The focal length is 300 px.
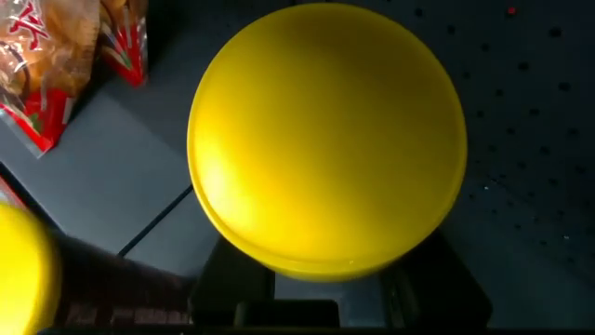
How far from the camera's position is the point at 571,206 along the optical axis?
0.819 feet

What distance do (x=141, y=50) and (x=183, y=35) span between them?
0.281ft

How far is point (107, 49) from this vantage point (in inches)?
14.37

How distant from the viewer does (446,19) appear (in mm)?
214

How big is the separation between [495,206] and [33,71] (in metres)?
0.488

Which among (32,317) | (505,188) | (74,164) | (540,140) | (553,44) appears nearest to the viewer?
(32,317)

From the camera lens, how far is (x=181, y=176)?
33.4 cm

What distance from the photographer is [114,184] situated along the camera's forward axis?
0.327m

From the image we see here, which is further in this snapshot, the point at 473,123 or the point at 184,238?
the point at 184,238

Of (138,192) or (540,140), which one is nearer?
(540,140)

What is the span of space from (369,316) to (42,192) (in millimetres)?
352

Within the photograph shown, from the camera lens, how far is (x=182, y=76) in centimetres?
40.2

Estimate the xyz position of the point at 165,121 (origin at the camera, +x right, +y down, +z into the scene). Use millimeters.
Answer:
(-161, -59, 368)

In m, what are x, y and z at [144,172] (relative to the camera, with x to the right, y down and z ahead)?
(-0.170, 0.002, 0.335)

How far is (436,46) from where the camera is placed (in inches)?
9.11

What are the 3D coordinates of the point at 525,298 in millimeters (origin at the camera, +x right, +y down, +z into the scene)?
(206, 116, 282)

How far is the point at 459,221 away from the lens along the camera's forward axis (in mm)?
312

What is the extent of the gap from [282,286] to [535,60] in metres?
0.254

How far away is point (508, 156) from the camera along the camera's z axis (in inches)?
10.09

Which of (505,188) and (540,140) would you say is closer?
(540,140)

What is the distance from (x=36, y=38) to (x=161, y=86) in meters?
0.125

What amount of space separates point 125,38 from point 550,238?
0.492 m

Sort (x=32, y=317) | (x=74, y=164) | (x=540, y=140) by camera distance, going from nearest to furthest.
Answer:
(x=32, y=317) < (x=540, y=140) < (x=74, y=164)
